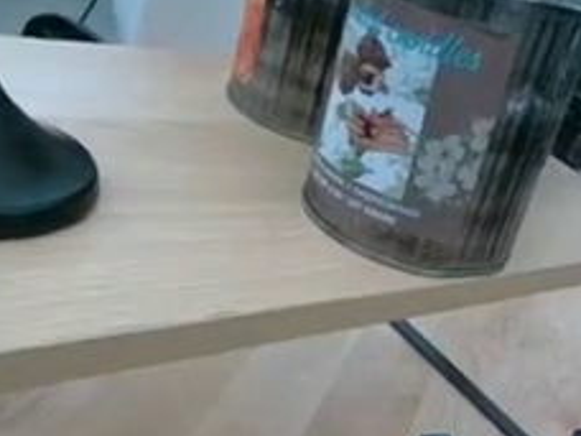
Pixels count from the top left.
**Question:** does the point at x=516, y=427 sit closer to the lens than the point at x=16, y=276 does
**Answer:** no

**Question:** Looking at this photo, what's the depth of the point at x=200, y=235 (centimeters)?
**Answer:** 25.4 cm from the camera.

**Question:** which of the point at x=133, y=90 and the point at x=39, y=26 does the camera see from farther away
**Answer:** The point at x=39, y=26, it's more distant.

**Question:** camera to the point at x=184, y=373 distance pls
(Unit: centimeters)
**Answer:** The point at x=184, y=373 sits about 43.1 cm away.

**Question:** How far is the point at x=90, y=434 from me, looking through this camera (centimeters)?
**Answer:** Roughly 37.9 cm from the viewpoint.

**Question:** How far is the point at x=184, y=373 from the point at x=516, y=427 (centimeters)?
**Answer:** About 18.4 cm, straight-line.

